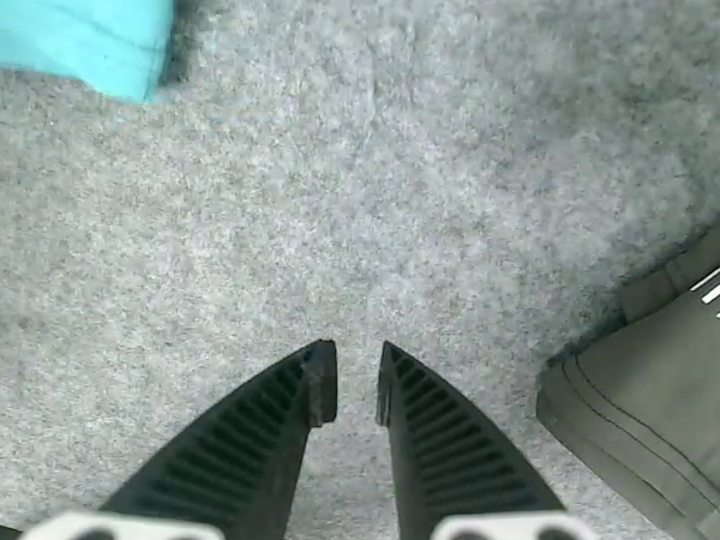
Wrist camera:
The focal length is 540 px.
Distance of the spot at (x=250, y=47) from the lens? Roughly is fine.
18 centimetres
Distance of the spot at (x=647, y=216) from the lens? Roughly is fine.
20 centimetres
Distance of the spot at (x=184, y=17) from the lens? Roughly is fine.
17 centimetres
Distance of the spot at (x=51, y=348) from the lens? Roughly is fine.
23 centimetres
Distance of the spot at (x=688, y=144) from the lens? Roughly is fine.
18 centimetres
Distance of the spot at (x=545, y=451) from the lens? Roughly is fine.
25 centimetres
